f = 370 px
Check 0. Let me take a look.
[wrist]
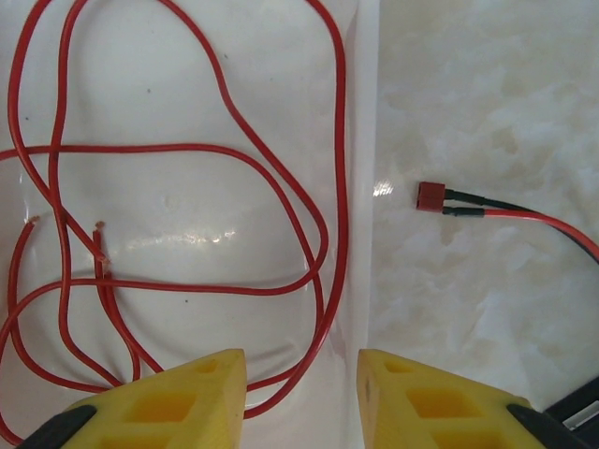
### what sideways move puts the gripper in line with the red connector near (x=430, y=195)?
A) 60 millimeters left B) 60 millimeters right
B)

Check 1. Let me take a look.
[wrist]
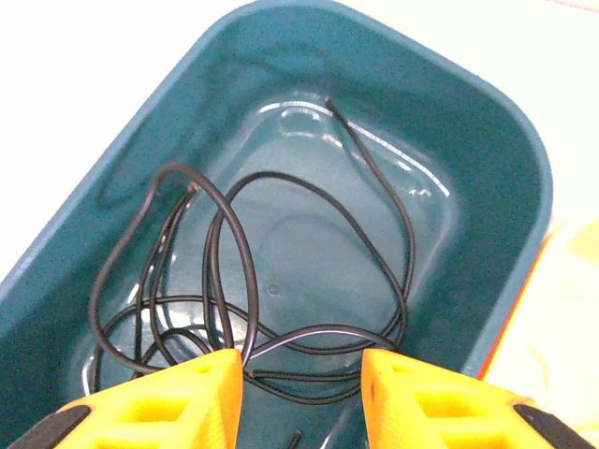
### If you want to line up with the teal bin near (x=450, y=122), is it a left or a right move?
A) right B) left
A)

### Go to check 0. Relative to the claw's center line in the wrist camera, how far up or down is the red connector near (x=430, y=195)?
13 millimeters up

